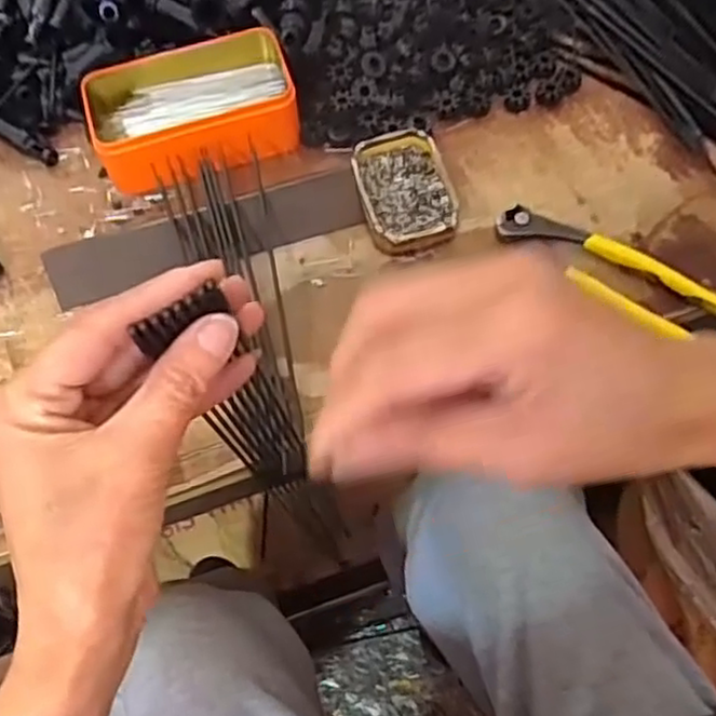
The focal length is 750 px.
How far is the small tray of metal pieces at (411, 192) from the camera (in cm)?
52.0
